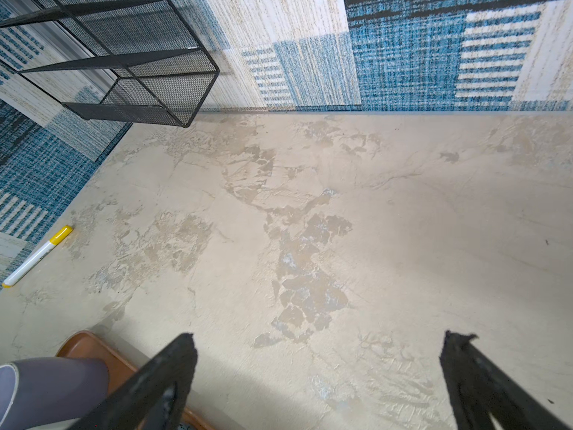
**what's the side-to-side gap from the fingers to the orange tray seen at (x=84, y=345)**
32.8 cm left

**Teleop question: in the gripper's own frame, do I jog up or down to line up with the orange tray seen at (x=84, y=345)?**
down

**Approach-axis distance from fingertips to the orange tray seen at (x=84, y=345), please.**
17.8 cm

